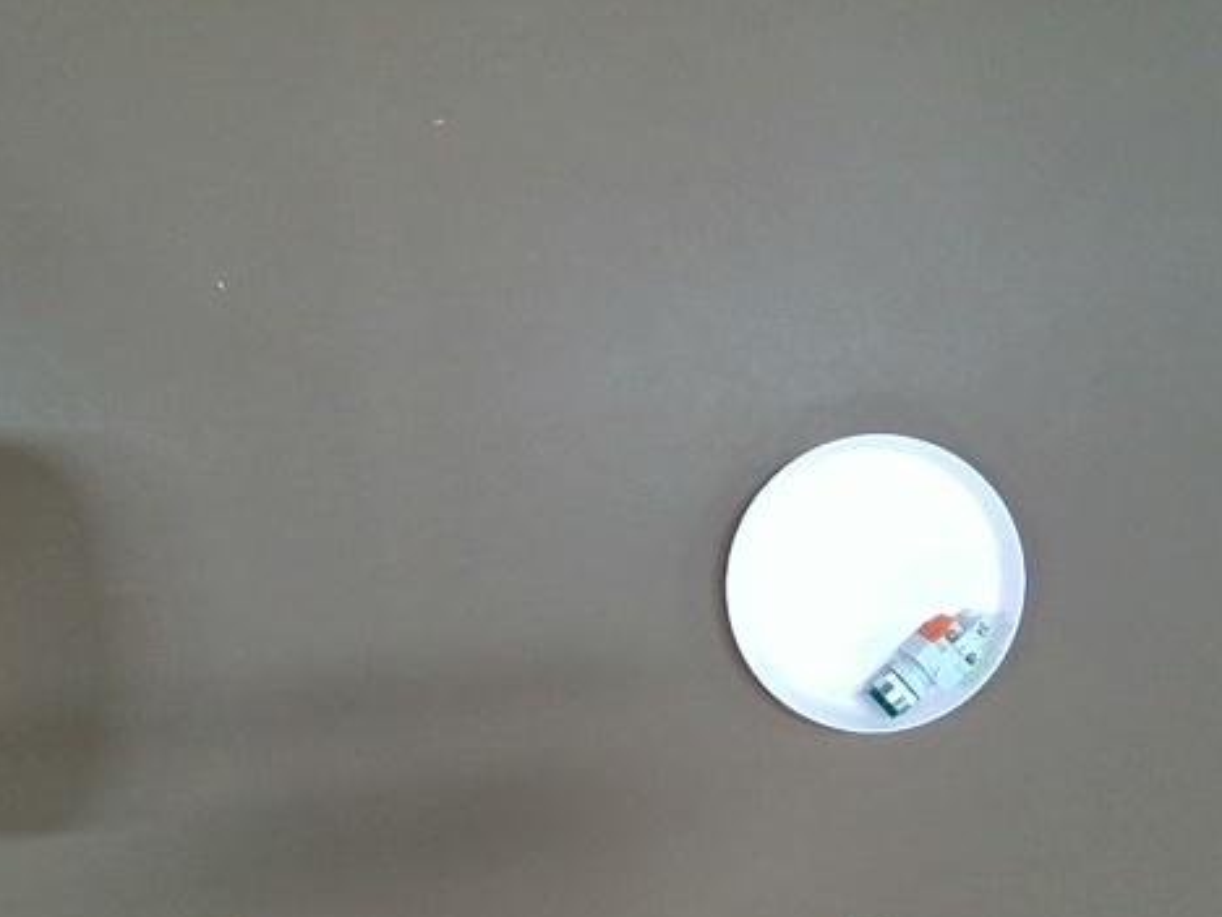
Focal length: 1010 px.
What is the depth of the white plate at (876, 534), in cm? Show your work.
Real span ≈ 18.5 cm
Opposite edges: (876, 434), (876, 732)
Span in the image = 732 - 434 = 298 px
Distance = focal length × real span / span in the image = 1010 × 18.5 / 298 = 62.7 cm
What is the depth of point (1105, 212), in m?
0.62
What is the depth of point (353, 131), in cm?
61.4
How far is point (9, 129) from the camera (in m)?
0.61
